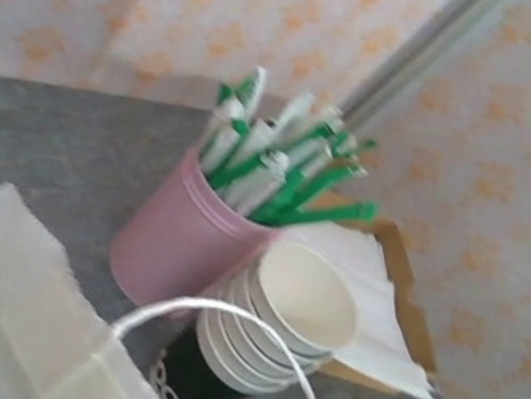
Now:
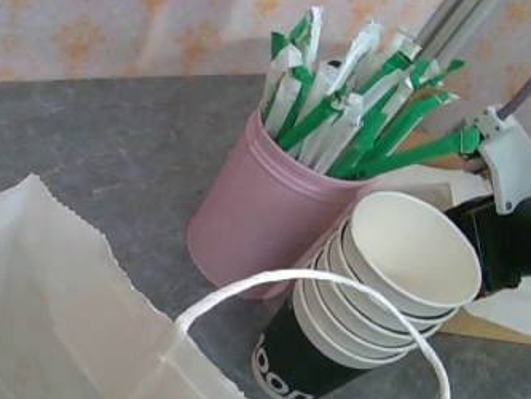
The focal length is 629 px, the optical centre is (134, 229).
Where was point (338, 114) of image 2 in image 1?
[265, 167]
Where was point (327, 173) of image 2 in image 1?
[247, 216]
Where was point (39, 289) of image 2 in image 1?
out of view
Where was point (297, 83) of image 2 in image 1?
[235, 134]
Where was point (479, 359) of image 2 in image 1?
out of view
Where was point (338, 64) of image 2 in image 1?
[273, 125]
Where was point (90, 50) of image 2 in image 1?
[48, 56]
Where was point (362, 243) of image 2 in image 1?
[267, 285]
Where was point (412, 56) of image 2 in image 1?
[334, 129]
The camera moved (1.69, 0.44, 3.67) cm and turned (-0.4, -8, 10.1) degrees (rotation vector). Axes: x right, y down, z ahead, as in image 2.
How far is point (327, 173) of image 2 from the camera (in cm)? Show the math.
In image 1: (247, 216)
Lens distortion: small
With the camera's turn undone = (247, 216) rotated by (0.4, 8, -10.1) degrees = (336, 183)
Parallax in y = 183 - 173 = 10 px
Pixels from centre = 183 - 229 = -46 px
Depth = (focal length * move down - pixels from centre * move ahead) / parallax = (629 * 0.44 - (-46) * 3.67) / 10 = (276.76 - (-168.82)) / 10 = 445.58 / 10 = 44.6 cm
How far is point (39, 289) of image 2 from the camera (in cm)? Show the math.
In image 1: out of view, so can't triangulate
Depth by eye: about 23.6 cm
